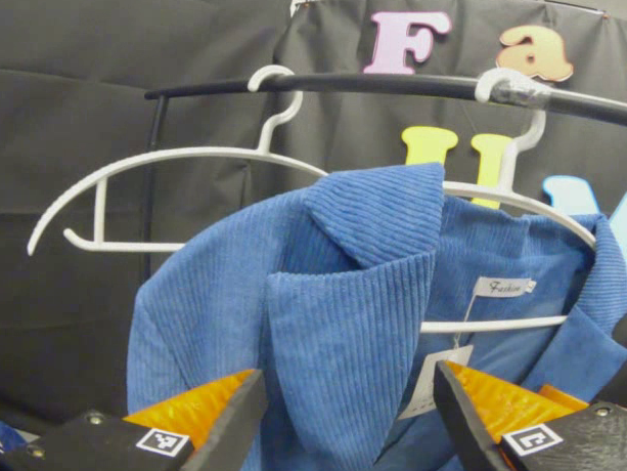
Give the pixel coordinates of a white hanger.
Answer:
(504, 198)

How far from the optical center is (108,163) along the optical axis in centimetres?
76.2

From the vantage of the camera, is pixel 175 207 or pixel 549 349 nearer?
pixel 549 349

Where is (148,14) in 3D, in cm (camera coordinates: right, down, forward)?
(-54.5, -74.8, 69.2)

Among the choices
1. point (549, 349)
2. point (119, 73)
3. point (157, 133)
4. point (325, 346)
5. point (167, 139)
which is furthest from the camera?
point (167, 139)

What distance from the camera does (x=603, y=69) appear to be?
0.517 meters

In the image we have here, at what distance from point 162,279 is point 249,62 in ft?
3.728

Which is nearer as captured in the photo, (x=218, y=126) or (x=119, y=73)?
(x=119, y=73)

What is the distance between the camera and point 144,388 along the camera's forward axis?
152mm

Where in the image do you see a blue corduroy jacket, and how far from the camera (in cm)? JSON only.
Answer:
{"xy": [310, 310], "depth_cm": 14.0}

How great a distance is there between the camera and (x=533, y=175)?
674 millimetres

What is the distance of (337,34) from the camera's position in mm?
903

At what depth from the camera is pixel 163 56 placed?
0.787 metres

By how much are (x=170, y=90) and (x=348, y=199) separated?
383 mm

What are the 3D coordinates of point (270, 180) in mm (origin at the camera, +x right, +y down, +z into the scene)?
(-135, -189, 987)

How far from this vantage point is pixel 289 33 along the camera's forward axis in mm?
974

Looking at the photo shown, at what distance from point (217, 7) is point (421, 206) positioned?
120.9 cm

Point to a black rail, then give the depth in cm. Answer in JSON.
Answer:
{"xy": [607, 111], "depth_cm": 12.6}

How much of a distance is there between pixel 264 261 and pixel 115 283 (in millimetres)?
912

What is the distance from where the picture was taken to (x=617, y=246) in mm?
177
